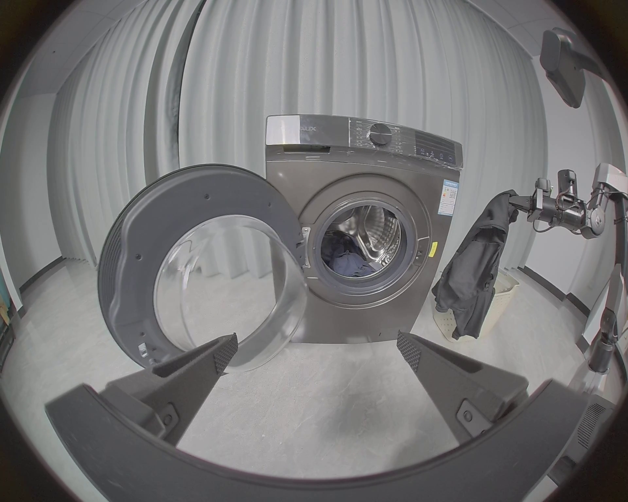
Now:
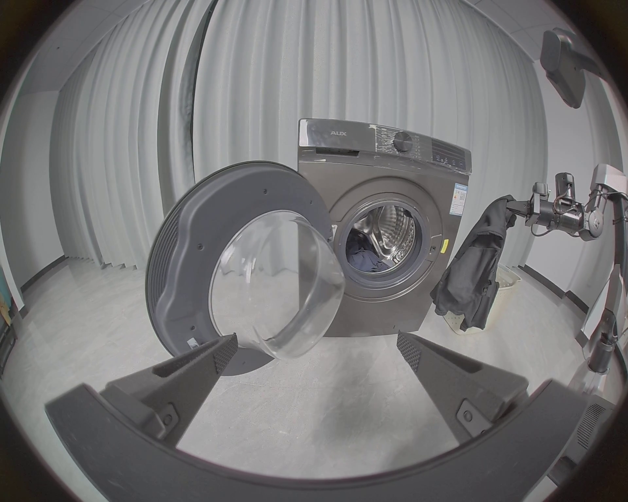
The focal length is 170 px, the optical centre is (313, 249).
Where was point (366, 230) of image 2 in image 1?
[352, 232]
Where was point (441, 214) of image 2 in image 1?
[428, 214]
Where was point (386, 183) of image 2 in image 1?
[364, 181]
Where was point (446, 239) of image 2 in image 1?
[435, 242]
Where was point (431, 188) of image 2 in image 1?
[416, 185]
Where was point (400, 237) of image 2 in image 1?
[389, 239]
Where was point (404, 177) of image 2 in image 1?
[383, 173]
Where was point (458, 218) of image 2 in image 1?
[448, 218]
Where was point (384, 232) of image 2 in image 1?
[373, 233]
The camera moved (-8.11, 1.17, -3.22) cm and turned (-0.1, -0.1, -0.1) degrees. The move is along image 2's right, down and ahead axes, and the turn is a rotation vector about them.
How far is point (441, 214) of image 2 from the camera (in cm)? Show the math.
In image 1: (428, 214)
Lens distortion: too large to triangulate
Estimated depth ≈ 49.1 cm
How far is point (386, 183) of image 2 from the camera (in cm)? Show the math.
In image 1: (364, 181)
Lens distortion: too large to triangulate
Estimated depth ≈ 46.7 cm
